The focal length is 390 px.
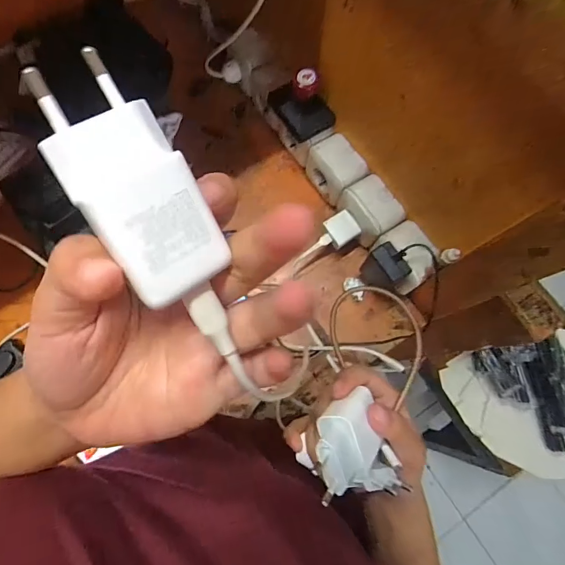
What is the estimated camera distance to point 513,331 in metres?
0.500

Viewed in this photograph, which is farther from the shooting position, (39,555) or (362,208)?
(362,208)

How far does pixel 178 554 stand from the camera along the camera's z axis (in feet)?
0.670

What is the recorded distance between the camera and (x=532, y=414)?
2.856 feet

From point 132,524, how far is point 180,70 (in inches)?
26.39

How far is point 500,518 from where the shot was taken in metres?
1.210

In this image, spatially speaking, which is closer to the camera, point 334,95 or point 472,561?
point 334,95

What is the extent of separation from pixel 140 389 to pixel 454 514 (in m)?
1.435

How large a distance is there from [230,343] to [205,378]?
2.0 cm

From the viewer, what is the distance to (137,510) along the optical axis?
0.719ft

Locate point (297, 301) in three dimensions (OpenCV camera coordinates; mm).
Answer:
(21, 26, 598)

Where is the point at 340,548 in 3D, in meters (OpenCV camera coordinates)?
(0.030, 0.140, 0.219)

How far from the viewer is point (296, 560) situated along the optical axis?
8.12 inches

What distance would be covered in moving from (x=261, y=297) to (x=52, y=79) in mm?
661

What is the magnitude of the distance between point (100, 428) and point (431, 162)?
0.435 meters

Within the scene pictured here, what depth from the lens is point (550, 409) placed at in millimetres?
852

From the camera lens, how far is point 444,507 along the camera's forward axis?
1312mm

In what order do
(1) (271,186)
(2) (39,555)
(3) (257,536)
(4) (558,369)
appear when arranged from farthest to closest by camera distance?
(4) (558,369), (1) (271,186), (3) (257,536), (2) (39,555)

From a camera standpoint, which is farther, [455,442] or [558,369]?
[455,442]

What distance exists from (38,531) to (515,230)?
0.407m

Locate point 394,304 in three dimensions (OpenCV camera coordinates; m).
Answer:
(0.160, 0.029, 0.579)

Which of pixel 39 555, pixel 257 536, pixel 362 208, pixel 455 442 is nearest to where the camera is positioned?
pixel 39 555

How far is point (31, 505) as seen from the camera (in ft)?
0.663
